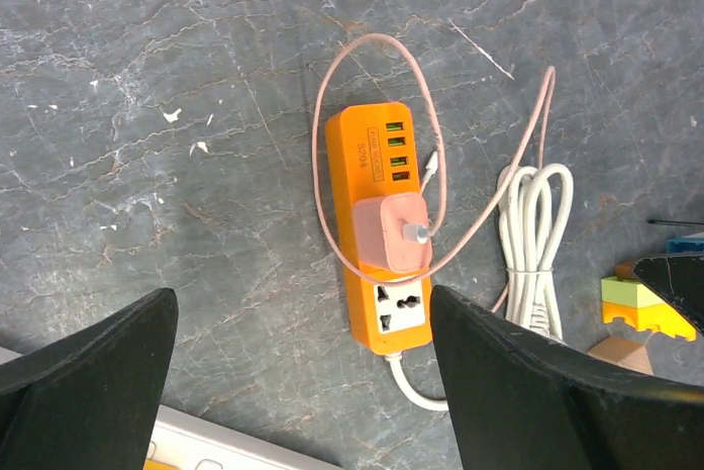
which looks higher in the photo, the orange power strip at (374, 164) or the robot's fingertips the orange power strip at (374, 164)
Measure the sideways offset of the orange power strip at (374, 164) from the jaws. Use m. 0.044 metres to the right
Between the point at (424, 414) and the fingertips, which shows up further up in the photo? the fingertips
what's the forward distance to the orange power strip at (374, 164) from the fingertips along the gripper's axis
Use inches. 5.1 inches
